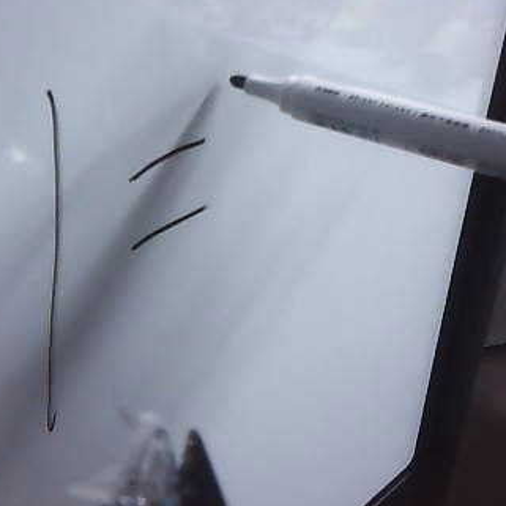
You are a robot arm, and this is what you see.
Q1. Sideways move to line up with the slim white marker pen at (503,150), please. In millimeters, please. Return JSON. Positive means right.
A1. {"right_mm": 80}

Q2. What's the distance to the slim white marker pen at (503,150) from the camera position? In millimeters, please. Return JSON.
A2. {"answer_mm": 198}

